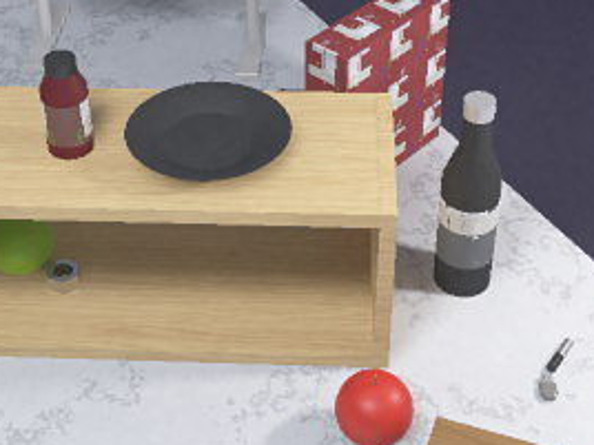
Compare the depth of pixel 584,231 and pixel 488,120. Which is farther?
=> Seen from the camera, of pixel 584,231 and pixel 488,120 the further one is pixel 584,231.
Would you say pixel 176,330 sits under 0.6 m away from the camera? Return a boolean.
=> False
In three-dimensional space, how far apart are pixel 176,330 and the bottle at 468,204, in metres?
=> The estimated distance from the bottle at 468,204 to pixel 176,330 is 0.3 m.
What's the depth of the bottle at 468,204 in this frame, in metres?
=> The bottle at 468,204 lies at roughly 1.2 m from the camera.
